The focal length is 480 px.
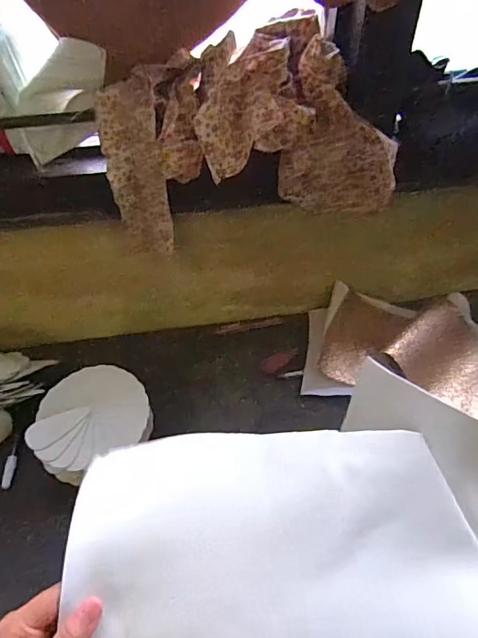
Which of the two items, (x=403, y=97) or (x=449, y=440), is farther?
(x=403, y=97)

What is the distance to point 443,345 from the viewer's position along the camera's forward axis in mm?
619

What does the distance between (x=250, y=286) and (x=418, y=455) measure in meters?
0.360

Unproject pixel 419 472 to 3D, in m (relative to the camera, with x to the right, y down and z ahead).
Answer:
(0.138, 0.117, 0.372)

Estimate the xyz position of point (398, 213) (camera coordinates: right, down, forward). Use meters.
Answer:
(0.207, -0.139, 0.634)

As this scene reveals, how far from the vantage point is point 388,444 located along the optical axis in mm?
378

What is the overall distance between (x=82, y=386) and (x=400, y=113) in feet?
1.607

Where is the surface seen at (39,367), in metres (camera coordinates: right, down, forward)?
(-0.251, 0.061, 0.584)

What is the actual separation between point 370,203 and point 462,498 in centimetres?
35.4

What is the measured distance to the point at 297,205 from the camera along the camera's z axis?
0.606m

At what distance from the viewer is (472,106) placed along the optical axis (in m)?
0.572

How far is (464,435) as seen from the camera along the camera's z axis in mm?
378

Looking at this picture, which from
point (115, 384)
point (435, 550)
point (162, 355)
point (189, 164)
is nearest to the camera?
point (435, 550)

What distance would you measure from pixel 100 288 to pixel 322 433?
37.9 centimetres

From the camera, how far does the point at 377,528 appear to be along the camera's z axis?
1.181ft

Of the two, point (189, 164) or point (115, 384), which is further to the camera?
point (115, 384)

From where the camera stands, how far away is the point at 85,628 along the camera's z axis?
1.005 feet

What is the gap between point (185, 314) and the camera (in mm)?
675

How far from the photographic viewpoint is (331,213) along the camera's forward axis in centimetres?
61.6

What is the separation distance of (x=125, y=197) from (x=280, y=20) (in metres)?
0.250

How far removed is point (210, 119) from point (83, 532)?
373 millimetres

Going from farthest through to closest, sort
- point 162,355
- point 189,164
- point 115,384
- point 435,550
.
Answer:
point 162,355, point 115,384, point 189,164, point 435,550
